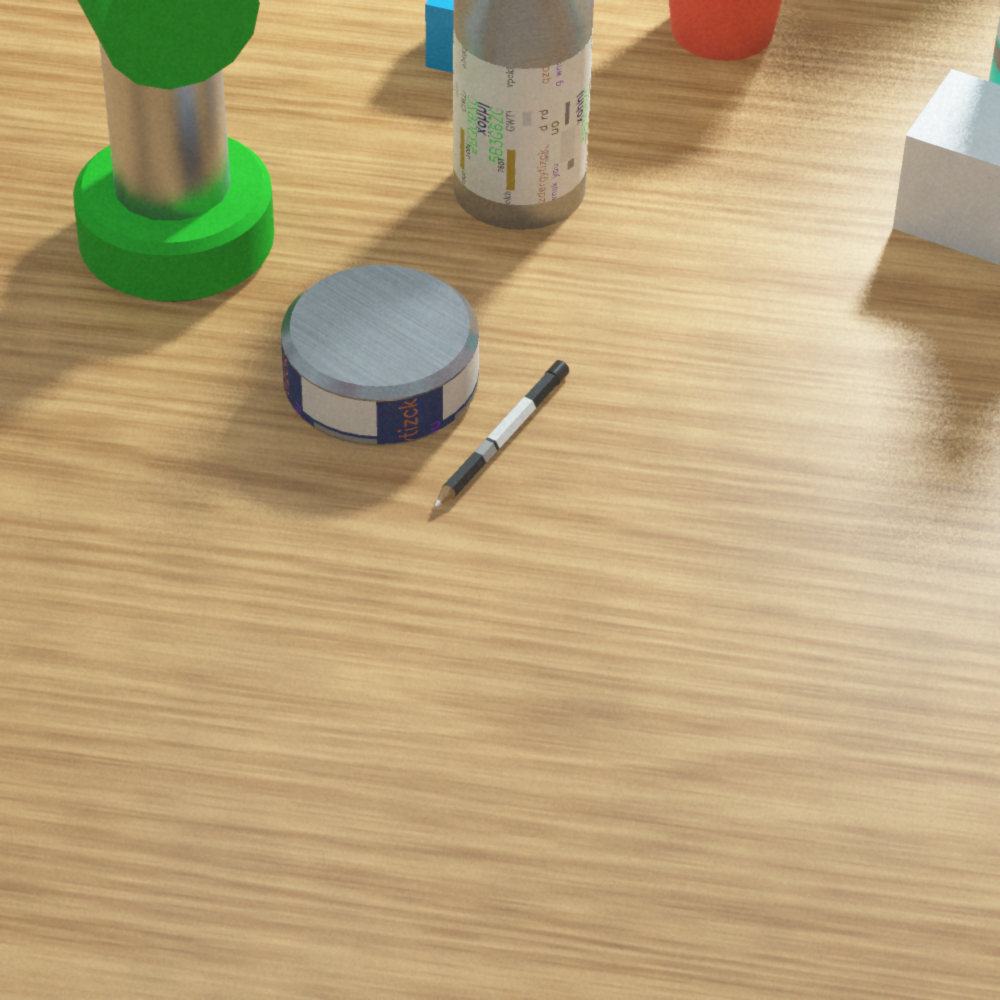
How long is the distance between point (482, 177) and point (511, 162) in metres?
0.02

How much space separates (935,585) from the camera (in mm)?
1189

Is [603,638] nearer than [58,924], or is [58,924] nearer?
[58,924]

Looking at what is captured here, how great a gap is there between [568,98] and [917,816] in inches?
14.84

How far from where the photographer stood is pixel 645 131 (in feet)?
4.57

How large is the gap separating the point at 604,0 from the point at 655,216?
168mm

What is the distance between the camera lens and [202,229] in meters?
1.28

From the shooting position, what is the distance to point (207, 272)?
129.0cm

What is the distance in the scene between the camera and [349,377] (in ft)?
4.00

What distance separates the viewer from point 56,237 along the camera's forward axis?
1.33 metres

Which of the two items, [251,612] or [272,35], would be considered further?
[272,35]

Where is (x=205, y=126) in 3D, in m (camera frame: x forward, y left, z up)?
(1.261, 0.128, 0.162)

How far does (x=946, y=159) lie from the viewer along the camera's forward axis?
1.30 metres

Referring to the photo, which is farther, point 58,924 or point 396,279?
point 396,279

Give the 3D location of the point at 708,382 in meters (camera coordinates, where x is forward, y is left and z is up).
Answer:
(1.271, -0.091, 0.051)

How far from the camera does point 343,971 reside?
1.05 m

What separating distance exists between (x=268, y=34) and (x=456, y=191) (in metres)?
0.16
